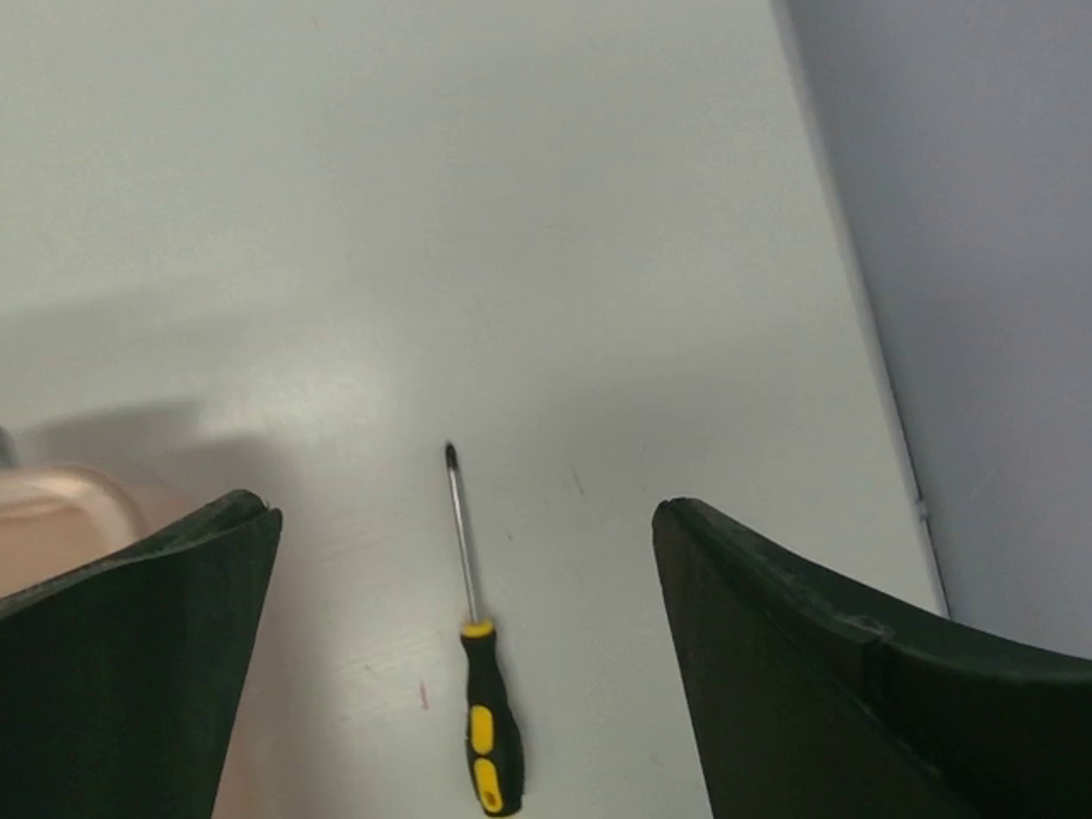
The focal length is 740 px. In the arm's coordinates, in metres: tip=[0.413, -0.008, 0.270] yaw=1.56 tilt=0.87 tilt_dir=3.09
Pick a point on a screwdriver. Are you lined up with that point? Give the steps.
Screwdriver: at (493, 737)
Going straight down, the gripper lands at: (450, 438)
Offset right in the image ≈ 0.023 m
Offset up in the image ≈ -0.154 m
Image right, in the arm's axes = (cos(yaw), sin(yaw)) = (cos(1.56), sin(1.56)) = (0.011, 1.000)
Image up, in the arm's axes = (-sin(yaw), cos(yaw)) = (-1.000, 0.011)
Move = offset right * image right + offset up * image up = 0.023 * (0.011, 1.000) + (-0.154) * (-1.000, 0.011) = (0.154, 0.021) m
New position = tip + move = (0.413, -0.008) + (0.154, 0.021) = (0.567, 0.013) m
Distance to move = sqrt(0.154^2 + 0.021^2) = 0.155 m
Lined up (within 0.02 m)? 0.155 >= 0.02, so no
